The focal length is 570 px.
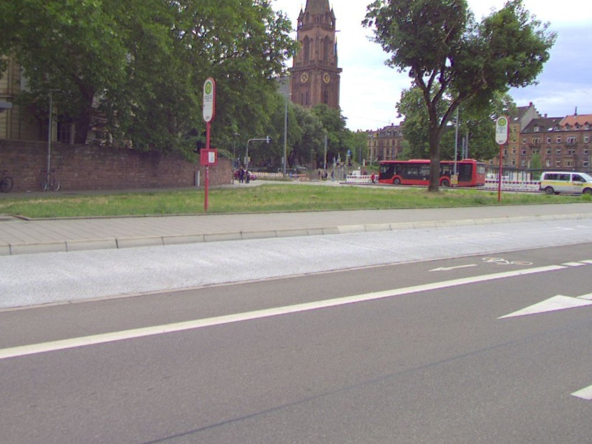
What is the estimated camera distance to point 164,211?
47.4 ft

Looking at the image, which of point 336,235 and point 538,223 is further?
point 538,223

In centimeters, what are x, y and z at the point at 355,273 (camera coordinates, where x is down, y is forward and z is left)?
(78, 951, -90)

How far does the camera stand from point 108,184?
30070 millimetres

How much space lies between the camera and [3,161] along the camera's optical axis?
2276 cm

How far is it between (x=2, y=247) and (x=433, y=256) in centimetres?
800

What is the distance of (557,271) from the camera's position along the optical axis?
34.4 feet

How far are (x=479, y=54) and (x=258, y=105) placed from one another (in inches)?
548

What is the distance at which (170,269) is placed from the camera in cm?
889

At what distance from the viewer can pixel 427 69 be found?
31.4m

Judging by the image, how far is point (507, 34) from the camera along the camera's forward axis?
1210 inches

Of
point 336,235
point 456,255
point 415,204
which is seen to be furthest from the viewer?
point 415,204

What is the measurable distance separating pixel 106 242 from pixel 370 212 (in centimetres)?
983

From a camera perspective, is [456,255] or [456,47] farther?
[456,47]

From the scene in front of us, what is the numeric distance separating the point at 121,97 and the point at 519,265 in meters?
21.6

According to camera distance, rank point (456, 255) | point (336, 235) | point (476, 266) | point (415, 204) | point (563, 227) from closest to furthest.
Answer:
1. point (476, 266)
2. point (456, 255)
3. point (336, 235)
4. point (563, 227)
5. point (415, 204)

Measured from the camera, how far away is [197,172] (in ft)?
137

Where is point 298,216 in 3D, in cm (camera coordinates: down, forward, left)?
(-15, 1600, -2)

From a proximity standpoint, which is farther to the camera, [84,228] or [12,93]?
[12,93]

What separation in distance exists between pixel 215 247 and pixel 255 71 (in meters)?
27.7

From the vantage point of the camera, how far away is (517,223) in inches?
768

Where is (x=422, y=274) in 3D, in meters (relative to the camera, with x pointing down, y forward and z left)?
(0.78, 9.64, -1.94)

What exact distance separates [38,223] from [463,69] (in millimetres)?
24680
